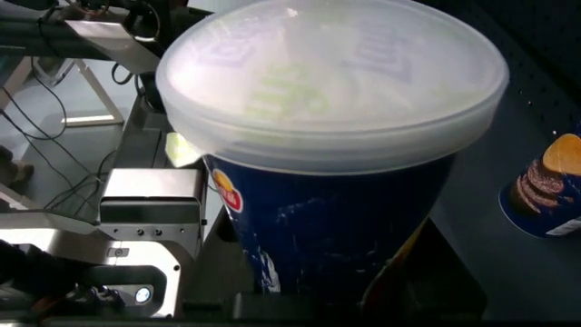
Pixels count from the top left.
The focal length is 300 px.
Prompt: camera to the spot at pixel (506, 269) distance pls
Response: About 25.7 centimeters

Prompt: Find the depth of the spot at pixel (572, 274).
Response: About 25.6 centimeters

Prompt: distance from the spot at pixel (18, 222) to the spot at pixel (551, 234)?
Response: About 56.5 centimeters

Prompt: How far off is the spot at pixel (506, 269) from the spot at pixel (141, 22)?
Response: About 48.9 centimeters

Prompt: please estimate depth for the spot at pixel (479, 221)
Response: About 28.1 centimeters

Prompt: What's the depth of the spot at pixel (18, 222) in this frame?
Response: About 34.5 centimeters

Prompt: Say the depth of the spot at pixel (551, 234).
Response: About 27.1 centimeters

